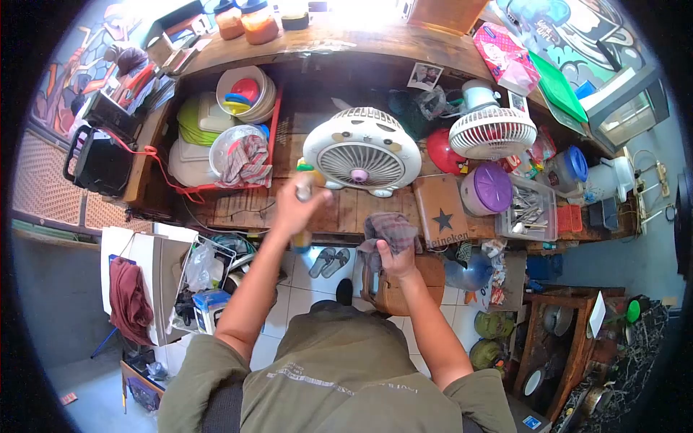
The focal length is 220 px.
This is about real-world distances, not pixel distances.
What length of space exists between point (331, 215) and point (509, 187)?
0.52 meters

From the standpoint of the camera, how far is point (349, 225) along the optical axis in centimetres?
59.8

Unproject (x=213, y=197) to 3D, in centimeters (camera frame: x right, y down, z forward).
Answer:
(-42.3, -7.8, 58.0)

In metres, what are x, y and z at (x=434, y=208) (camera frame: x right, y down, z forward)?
(0.232, -0.043, 0.597)

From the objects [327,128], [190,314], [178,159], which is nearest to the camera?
[327,128]

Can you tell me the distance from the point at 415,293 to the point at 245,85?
0.66m

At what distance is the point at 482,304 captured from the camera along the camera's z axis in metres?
1.27

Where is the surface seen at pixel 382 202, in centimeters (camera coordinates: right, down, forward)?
(8.3, -5.8, 61.5)

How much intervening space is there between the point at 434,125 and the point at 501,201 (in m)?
0.31

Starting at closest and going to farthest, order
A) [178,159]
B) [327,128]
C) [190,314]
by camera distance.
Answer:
[327,128] → [178,159] → [190,314]

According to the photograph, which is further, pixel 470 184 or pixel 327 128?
pixel 470 184

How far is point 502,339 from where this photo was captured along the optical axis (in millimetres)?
1225

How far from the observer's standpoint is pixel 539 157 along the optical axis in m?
0.55

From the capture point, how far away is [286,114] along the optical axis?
2.092ft

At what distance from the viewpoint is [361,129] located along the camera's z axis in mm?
359

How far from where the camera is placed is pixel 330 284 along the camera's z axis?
4.820ft

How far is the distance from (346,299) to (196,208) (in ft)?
3.69

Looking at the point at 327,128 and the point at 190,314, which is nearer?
the point at 327,128

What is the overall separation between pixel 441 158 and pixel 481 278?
0.86m

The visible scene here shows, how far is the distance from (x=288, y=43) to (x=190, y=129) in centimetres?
35.6

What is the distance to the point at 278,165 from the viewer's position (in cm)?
60.9

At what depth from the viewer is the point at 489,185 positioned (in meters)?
0.51
